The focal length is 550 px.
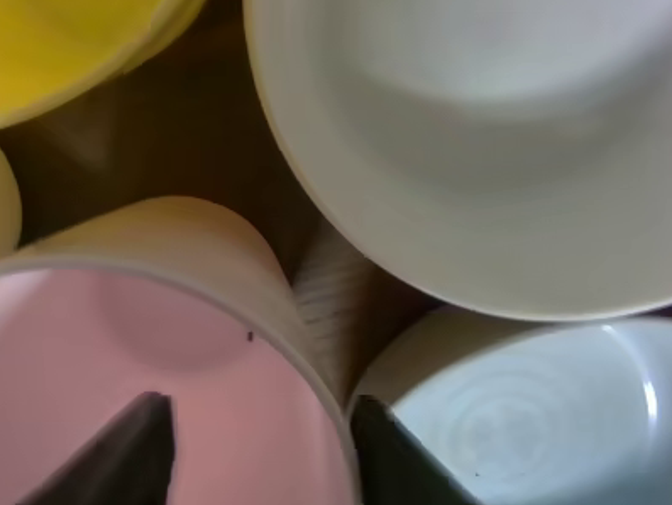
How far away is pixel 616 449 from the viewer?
17.8 cm

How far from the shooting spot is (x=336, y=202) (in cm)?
10.6

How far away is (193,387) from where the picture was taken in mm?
152

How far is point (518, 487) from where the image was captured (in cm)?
18.1

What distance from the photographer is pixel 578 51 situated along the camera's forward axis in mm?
143

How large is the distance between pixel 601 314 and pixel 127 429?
0.089 m

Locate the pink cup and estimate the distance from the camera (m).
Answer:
(39,426), 0.111 m

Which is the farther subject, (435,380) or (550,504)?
(550,504)

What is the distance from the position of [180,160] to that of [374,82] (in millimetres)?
54

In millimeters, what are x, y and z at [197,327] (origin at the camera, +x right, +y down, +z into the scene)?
(-40, 22, 154)

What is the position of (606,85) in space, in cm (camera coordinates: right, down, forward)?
(6.6, -4.2, 14.6)

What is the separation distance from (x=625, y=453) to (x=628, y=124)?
98mm

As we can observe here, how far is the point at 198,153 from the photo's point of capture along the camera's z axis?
0.463 ft

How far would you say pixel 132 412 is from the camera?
0.078m

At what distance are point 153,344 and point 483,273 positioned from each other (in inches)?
3.59

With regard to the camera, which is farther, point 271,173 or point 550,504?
point 550,504

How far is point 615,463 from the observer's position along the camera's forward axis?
7.08 inches

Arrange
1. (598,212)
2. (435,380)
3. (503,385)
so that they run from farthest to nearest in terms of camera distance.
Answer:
1. (503,385)
2. (598,212)
3. (435,380)
